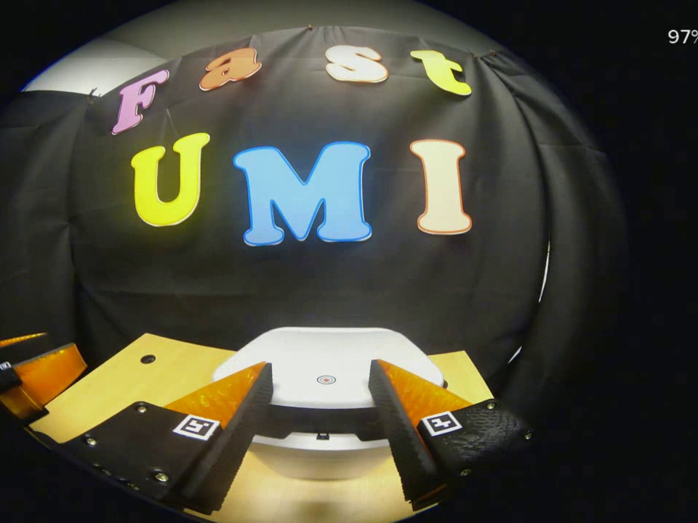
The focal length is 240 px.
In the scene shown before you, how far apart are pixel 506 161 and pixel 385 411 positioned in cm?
77.4

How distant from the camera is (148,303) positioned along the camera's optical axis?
0.517 meters

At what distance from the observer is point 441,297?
634 millimetres

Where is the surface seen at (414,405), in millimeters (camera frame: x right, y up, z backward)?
(32, -74, -85)

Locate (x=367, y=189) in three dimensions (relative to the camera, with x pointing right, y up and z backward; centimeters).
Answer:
(4.9, 19.9, -55.0)

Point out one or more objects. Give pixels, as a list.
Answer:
- table [101,396]
- white desktop bin [326,454]

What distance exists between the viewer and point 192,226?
20.13 inches

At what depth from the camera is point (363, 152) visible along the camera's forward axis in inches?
20.64

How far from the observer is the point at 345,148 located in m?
0.518

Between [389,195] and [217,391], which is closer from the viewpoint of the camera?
[217,391]

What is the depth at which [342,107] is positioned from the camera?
0.487 meters

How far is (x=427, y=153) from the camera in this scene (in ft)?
1.753

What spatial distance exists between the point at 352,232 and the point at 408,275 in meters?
0.201

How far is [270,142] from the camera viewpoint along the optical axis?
19.47 inches

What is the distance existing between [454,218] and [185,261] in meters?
0.750

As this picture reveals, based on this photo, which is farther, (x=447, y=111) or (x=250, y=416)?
(x=447, y=111)

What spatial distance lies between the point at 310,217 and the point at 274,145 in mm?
235
